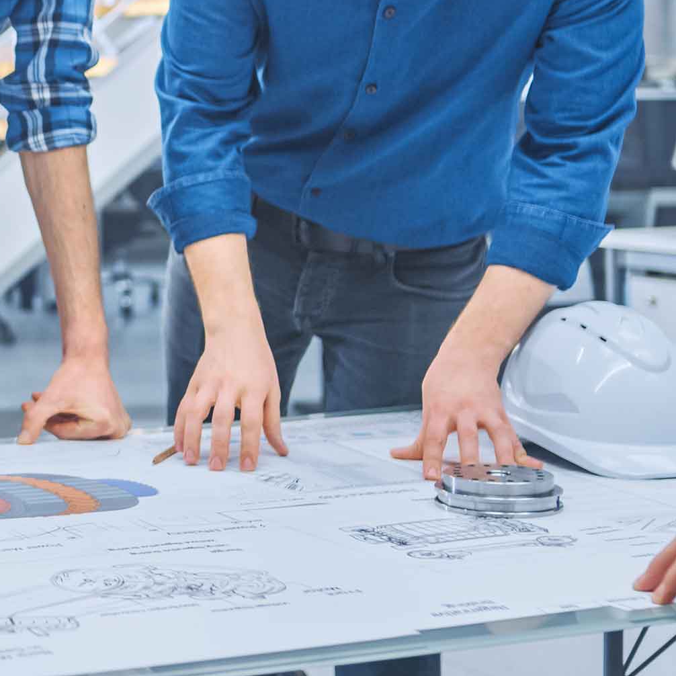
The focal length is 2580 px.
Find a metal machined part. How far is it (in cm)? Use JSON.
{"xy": [496, 490], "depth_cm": 222.6}
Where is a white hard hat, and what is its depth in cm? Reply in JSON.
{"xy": [613, 397], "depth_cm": 239.8}
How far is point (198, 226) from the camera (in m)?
2.569
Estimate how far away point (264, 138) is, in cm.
272.9
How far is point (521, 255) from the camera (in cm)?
247.9
